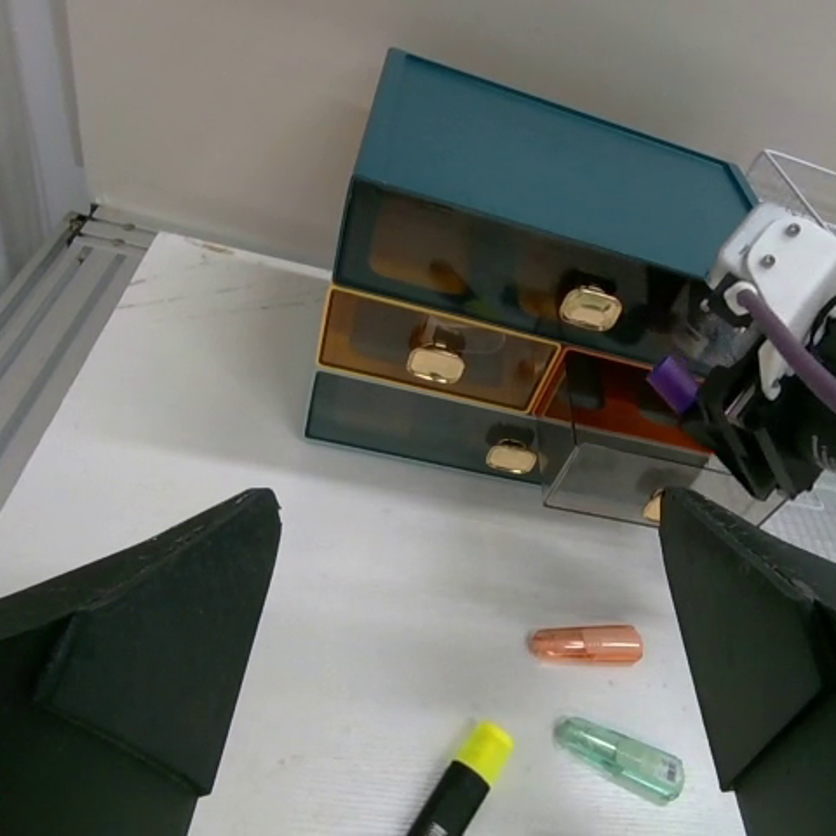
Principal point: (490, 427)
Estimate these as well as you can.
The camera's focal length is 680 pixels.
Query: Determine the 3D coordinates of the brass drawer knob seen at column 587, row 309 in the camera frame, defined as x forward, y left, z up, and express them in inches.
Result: (17.5, -2.5, 3.1)
